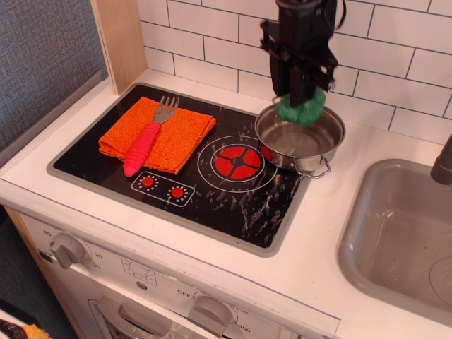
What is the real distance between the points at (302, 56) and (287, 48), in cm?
1.8
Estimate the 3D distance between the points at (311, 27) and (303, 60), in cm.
3.7
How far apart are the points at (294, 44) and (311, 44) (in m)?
0.019
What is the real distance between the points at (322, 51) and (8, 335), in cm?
32.6
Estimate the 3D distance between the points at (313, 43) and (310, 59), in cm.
2.4
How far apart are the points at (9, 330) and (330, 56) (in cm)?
32.1
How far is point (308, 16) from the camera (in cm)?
37.4
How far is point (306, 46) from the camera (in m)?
0.395
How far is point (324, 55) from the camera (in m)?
0.385
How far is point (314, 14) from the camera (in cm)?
37.7
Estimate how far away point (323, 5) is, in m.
0.376
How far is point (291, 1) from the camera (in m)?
0.365
